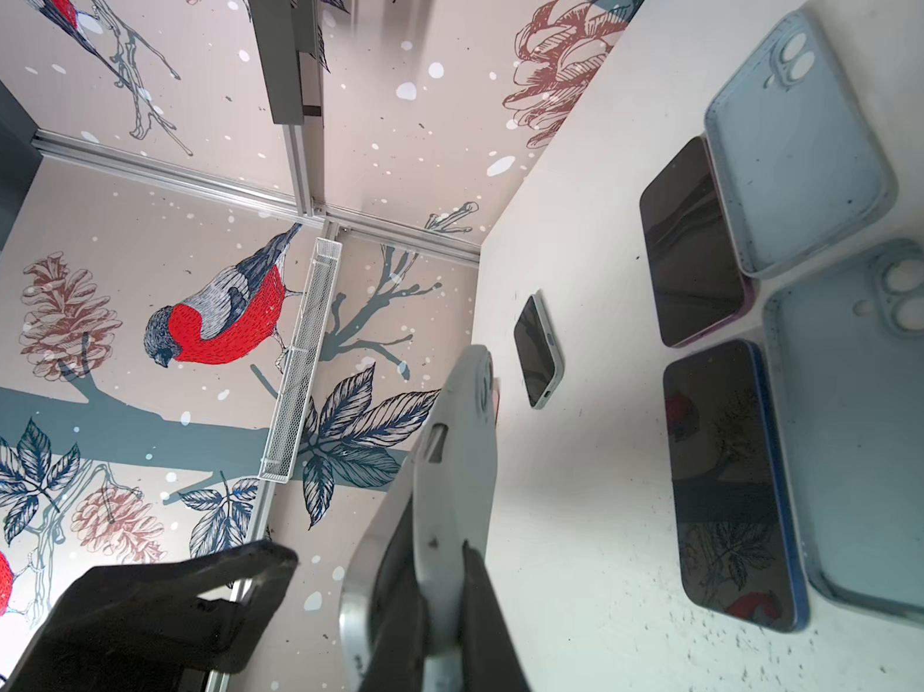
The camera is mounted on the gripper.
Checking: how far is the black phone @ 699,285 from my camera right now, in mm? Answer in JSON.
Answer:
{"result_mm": 283}
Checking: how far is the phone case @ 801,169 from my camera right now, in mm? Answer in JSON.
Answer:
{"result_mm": 232}
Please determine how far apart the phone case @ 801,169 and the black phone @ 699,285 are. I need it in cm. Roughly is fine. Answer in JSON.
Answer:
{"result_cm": 8}
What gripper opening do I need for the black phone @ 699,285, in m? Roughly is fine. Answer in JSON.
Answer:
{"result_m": 0.07}
